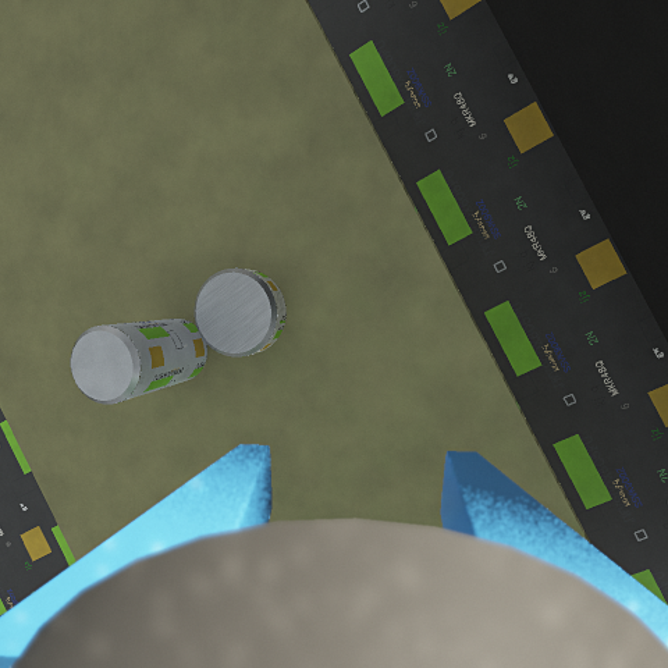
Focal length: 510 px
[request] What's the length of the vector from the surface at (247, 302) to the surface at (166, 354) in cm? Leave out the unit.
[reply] 8.6
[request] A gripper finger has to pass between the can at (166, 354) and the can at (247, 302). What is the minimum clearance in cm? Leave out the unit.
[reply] 1.1
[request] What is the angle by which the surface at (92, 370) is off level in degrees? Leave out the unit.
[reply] 0
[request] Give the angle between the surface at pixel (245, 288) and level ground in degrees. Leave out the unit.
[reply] 0
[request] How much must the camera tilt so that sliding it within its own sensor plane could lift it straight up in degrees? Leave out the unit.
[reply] 75
